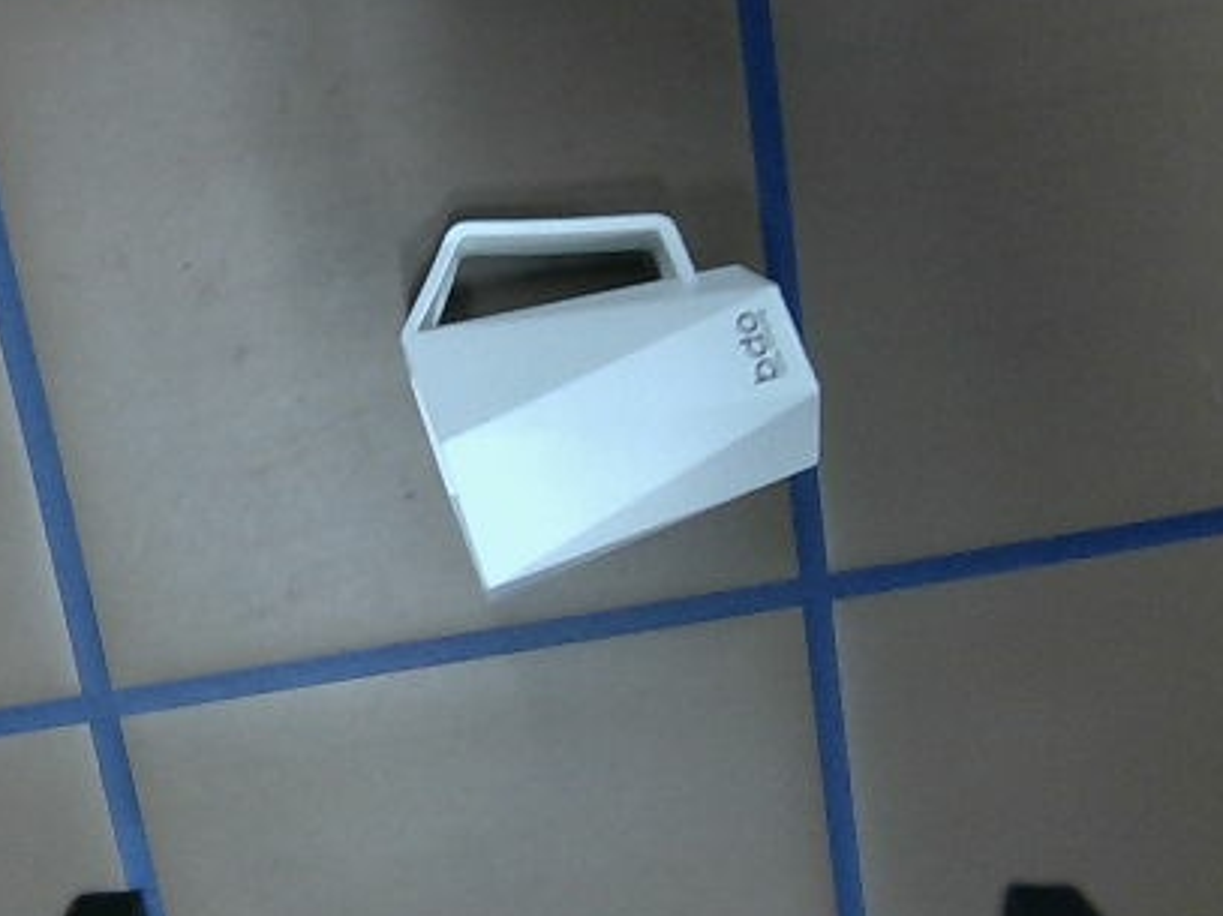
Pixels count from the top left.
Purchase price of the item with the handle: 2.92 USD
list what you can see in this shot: A white faceted mug or jug lying on its side, a greyish surface with blue lines, and two dark tips at the bottom edge.
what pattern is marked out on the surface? Blue lines cross each other to form a grid.
Estimate depth: the cup at <611, 436>. (Unit: centimeters) 37.8
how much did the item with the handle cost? It cost 2.92 USD.
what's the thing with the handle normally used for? It's normally used for holding drinks or other liquids.
